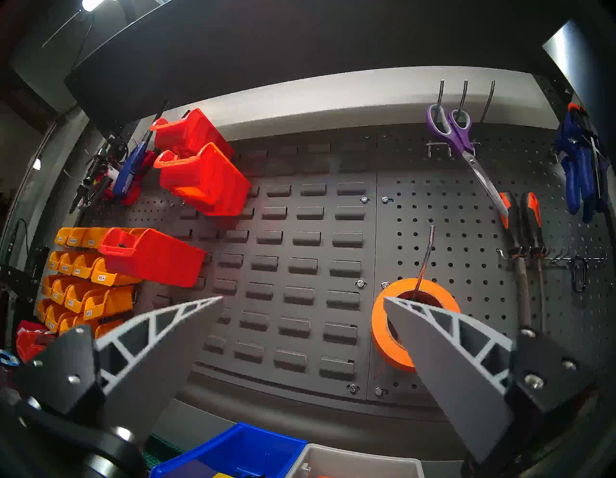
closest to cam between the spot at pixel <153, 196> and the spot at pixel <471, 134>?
spot at pixel <471, 134>

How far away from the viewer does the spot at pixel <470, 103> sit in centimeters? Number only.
55.9

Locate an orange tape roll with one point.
<387, 336>

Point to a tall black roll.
not found

